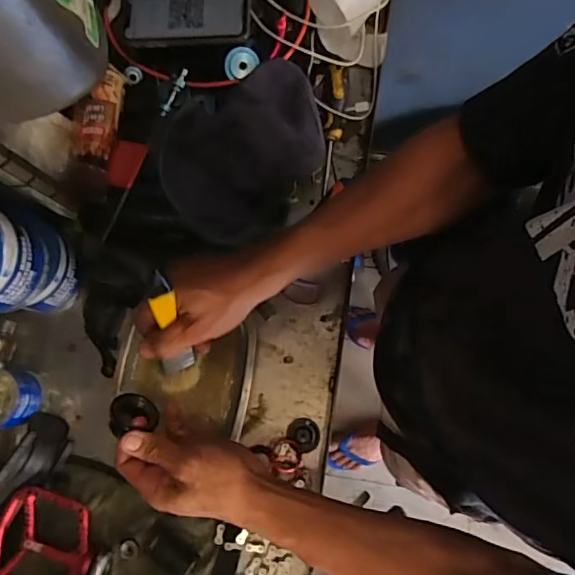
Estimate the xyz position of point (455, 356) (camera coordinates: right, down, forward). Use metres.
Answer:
(0.137, 0.056, 0.402)

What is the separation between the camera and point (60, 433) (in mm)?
567

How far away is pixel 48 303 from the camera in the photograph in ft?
1.871

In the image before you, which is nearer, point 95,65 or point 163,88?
point 95,65

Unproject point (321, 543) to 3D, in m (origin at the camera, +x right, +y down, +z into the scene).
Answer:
(0.028, 0.207, 0.398)

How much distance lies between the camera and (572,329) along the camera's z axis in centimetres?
26.2

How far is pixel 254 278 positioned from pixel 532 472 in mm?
251

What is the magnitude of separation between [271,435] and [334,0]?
0.512 metres

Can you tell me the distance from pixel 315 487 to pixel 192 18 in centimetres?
56.2

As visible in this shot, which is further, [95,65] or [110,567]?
[110,567]

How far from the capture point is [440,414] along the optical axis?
1.459 ft

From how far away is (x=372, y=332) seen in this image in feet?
4.612

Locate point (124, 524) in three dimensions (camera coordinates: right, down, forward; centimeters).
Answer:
(-18.5, 26.9, 56.0)

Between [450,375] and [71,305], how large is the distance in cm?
45.5

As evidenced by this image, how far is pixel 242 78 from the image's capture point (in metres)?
0.584

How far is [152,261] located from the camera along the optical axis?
22.32 inches

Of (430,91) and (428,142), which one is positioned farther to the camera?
(430,91)

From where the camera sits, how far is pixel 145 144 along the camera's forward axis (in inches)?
22.44

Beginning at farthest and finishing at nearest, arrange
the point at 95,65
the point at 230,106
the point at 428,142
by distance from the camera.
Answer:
1. the point at 230,106
2. the point at 428,142
3. the point at 95,65

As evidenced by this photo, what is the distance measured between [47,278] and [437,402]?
0.409 m

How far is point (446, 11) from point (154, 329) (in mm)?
649

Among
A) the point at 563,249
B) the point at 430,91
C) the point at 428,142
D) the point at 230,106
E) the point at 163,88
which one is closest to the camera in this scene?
the point at 563,249

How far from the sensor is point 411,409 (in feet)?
1.722
